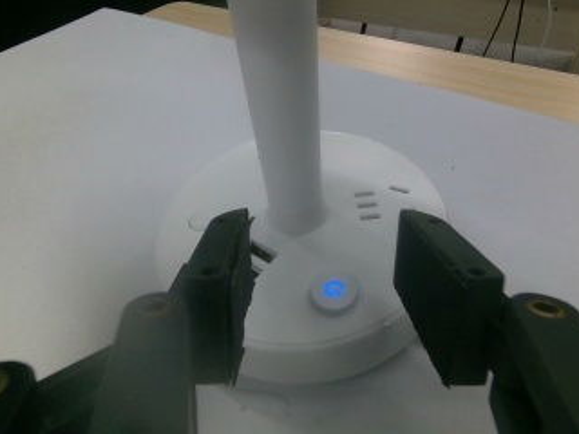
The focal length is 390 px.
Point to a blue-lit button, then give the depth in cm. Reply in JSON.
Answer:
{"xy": [333, 292], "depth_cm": 12.7}

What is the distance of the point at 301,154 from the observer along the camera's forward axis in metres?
0.123

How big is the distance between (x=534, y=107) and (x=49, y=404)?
312 mm

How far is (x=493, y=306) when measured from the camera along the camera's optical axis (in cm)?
6.9

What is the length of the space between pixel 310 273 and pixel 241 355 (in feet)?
0.176

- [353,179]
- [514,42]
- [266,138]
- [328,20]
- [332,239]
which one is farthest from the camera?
[328,20]

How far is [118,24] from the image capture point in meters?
0.411

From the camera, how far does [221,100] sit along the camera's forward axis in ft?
0.924

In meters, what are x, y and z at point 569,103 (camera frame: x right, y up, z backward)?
(0.193, 0.078, -0.269)

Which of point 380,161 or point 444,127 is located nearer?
point 380,161

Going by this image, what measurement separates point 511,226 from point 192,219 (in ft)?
0.463

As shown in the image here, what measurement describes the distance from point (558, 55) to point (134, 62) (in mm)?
1236

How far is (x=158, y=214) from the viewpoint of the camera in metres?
0.206

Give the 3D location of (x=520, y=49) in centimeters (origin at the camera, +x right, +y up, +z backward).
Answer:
(68.4, 49.6, -115.7)

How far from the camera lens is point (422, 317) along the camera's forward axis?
8.6 cm

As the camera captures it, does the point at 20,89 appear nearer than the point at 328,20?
Yes

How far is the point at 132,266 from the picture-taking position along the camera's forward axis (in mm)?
183

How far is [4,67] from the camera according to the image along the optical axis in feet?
1.195

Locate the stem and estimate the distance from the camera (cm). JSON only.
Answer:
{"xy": [281, 118], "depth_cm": 11.3}
